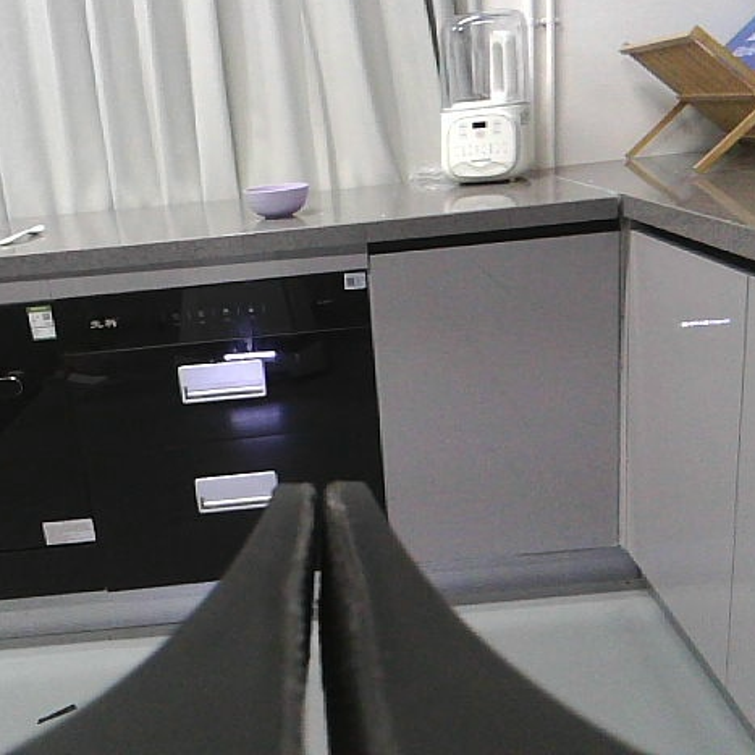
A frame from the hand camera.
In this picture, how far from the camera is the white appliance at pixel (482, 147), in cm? 171
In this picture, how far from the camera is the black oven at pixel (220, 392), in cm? 149
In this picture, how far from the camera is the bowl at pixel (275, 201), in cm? 158
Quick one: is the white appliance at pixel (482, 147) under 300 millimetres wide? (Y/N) Y.
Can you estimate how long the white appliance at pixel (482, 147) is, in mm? 343
